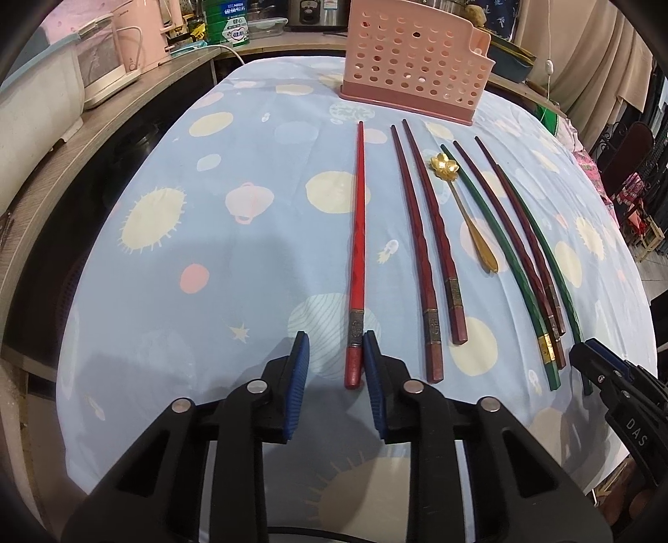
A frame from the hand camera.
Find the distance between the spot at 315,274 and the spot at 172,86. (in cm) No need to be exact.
It's about 55 cm.
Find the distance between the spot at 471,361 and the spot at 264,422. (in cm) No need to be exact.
It's about 11 cm.
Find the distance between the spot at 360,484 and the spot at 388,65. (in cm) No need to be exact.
It's about 37 cm.
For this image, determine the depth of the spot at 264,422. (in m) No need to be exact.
Its depth is about 0.06 m.
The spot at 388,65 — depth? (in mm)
The camera is 222 mm from the spot at 388,65.
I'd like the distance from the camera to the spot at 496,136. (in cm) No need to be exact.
That's 26 cm.
